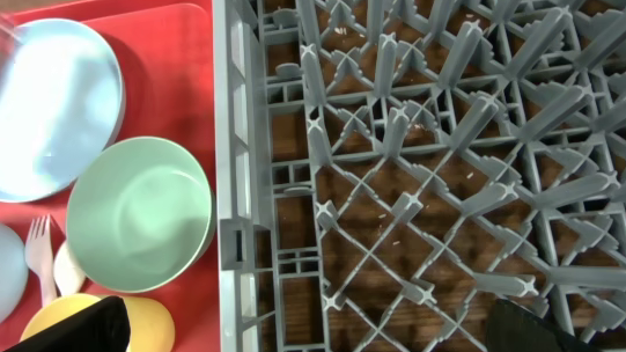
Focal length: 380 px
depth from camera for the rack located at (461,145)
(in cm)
28.5 centimeters
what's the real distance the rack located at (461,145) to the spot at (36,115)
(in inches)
15.6 inches
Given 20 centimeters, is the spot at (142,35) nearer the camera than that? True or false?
false
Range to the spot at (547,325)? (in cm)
7.7 centimeters
